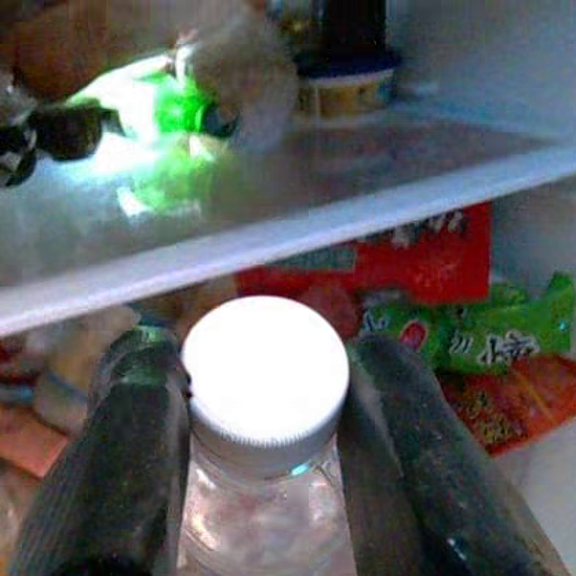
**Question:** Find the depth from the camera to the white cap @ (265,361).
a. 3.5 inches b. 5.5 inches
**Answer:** a

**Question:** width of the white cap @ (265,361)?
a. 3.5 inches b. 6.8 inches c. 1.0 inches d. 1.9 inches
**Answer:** c

